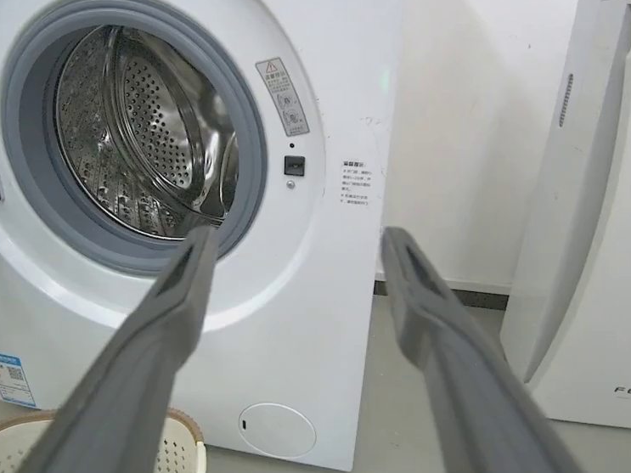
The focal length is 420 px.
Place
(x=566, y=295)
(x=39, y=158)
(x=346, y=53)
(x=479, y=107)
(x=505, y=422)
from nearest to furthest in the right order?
(x=505, y=422), (x=346, y=53), (x=39, y=158), (x=566, y=295), (x=479, y=107)

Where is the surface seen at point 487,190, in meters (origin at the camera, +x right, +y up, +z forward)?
(0.372, 0.101, 0.922)

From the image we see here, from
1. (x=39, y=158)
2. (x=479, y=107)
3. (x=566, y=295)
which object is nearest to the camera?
(x=39, y=158)

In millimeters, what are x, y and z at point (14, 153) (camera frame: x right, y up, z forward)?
(-377, 104, 496)

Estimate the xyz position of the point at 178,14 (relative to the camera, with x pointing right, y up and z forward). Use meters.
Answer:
(-0.137, 0.223, 0.402)

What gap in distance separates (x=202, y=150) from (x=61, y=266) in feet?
1.254

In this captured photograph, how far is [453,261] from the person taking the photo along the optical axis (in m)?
1.007

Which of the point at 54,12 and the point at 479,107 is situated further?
the point at 479,107

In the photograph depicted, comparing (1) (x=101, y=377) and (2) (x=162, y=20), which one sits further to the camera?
(2) (x=162, y=20)

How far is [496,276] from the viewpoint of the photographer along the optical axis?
39.48 inches

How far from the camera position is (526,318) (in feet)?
2.537

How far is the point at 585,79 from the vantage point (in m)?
0.594

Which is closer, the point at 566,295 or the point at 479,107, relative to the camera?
the point at 566,295

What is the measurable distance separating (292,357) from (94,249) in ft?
0.979

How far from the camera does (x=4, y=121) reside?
48.0 centimetres

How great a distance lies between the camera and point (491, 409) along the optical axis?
6.7 centimetres

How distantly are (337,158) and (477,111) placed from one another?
564mm

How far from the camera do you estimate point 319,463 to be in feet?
2.053

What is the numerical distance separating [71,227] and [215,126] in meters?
0.377

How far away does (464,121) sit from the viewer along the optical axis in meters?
0.869

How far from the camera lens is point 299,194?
0.464 metres

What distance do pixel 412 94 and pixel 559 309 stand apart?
0.484 meters

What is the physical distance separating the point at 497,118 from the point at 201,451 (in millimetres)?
793
